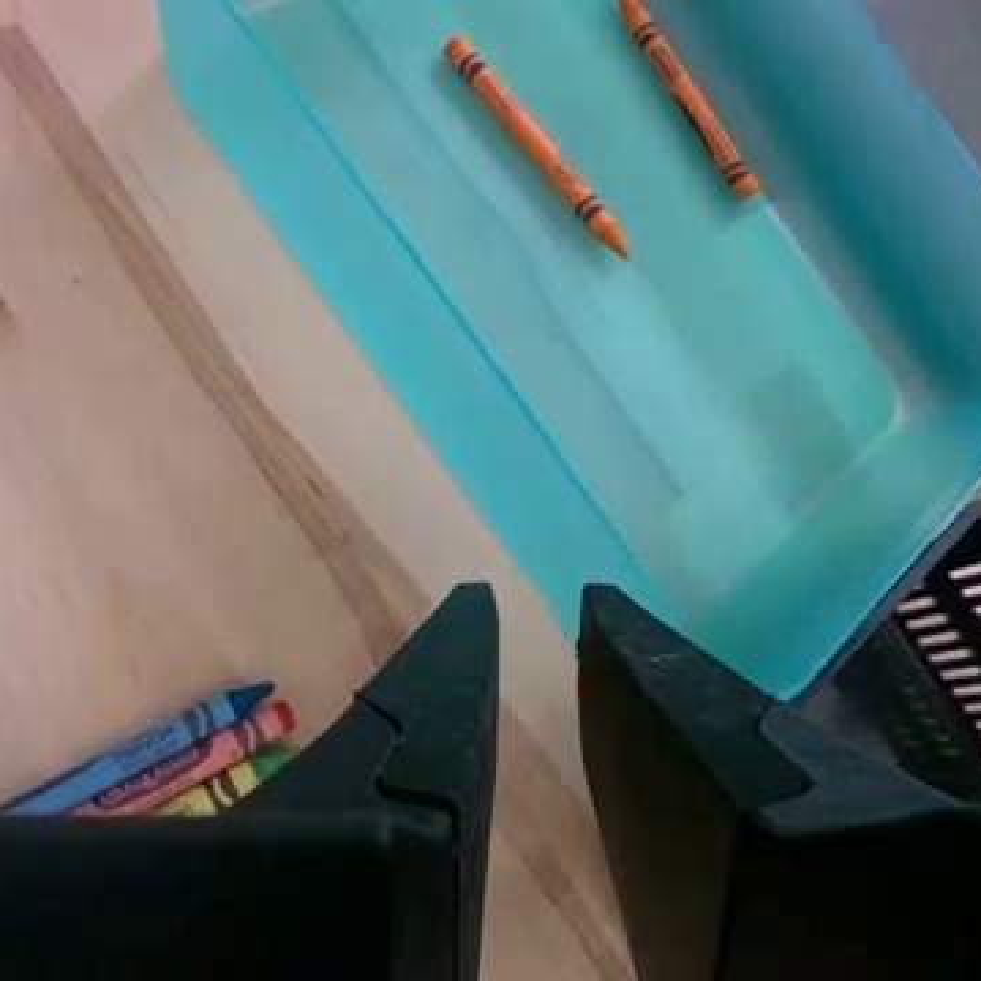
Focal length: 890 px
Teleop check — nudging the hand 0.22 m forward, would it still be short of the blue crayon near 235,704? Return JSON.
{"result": false}
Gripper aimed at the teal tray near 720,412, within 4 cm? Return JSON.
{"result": false}
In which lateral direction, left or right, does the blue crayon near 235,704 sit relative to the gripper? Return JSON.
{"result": "left"}
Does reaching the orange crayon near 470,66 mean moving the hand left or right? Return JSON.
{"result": "left"}
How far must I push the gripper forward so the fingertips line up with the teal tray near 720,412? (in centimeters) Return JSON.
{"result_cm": 19.4}
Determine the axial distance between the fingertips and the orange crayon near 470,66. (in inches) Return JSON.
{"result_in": 8.8}
